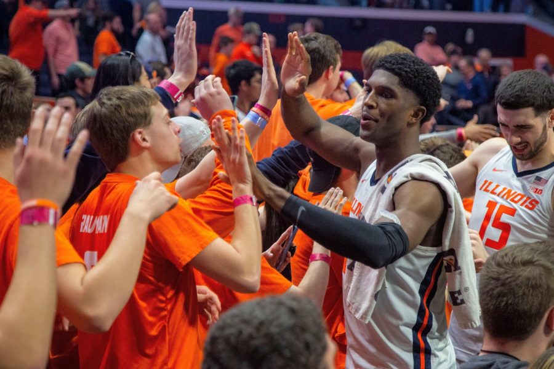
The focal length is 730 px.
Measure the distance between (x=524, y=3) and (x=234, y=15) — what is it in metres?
8.39

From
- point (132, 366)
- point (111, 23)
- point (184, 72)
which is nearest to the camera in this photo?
point (132, 366)

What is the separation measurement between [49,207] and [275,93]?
1.77 metres

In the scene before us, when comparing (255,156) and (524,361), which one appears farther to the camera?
(255,156)

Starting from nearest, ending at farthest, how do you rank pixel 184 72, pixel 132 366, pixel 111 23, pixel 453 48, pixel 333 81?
pixel 132 366 < pixel 184 72 < pixel 333 81 < pixel 111 23 < pixel 453 48

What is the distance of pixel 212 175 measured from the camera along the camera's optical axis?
3176 mm

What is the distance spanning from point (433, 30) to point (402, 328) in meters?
13.9

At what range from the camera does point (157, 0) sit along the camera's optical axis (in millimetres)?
14281

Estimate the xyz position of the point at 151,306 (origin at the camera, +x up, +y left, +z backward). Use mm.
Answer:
(-407, 419, -2418)

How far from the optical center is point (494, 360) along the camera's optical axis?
2.50 metres

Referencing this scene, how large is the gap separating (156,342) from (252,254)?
1.47 feet

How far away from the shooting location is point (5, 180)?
2105mm

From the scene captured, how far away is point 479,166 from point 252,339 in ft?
10.1

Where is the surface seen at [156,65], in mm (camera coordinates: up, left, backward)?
(1135, 1147, -6918)

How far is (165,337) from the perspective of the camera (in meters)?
2.43

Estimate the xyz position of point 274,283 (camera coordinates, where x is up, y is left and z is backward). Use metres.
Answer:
(-0.39, 0.01, -2.84)

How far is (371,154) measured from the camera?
3.33 metres

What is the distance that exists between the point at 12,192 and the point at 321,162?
1883 mm

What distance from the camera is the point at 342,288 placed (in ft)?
10.7

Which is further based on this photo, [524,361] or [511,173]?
[511,173]

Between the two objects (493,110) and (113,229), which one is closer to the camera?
(113,229)

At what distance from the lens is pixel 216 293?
9.83 ft

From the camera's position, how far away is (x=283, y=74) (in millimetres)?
3469
